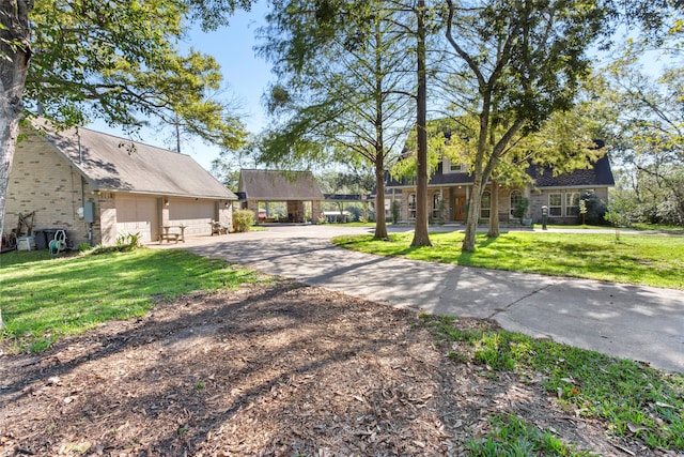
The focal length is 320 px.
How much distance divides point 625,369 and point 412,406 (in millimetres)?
2103

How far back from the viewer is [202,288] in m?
6.05

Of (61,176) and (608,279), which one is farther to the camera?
(61,176)

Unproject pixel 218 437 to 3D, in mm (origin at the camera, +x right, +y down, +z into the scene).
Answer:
(-841, 1420, 2160)

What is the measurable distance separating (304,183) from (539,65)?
2692cm

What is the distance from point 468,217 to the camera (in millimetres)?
10453

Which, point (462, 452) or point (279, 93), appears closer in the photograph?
point (462, 452)

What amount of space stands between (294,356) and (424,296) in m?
2.87

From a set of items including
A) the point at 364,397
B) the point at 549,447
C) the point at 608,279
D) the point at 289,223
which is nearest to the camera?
the point at 549,447

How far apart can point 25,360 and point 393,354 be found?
381 centimetres

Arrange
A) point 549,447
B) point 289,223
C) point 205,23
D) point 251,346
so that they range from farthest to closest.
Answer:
1. point 289,223
2. point 205,23
3. point 251,346
4. point 549,447

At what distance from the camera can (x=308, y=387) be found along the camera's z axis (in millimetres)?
2705

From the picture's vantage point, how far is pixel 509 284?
243 inches

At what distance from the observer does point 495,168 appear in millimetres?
13875

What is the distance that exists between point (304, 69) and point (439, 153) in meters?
7.94

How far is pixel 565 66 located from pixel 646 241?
9232 mm

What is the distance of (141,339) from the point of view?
374 centimetres

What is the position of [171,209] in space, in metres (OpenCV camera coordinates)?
(-9.02, -1.02, 16.78)

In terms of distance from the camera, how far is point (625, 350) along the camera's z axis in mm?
3314

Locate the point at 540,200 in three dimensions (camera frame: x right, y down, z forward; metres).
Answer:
(14.14, -1.98, 22.61)

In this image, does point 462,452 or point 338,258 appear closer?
point 462,452

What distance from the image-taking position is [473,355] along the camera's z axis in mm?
3221

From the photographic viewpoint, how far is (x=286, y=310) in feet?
15.5
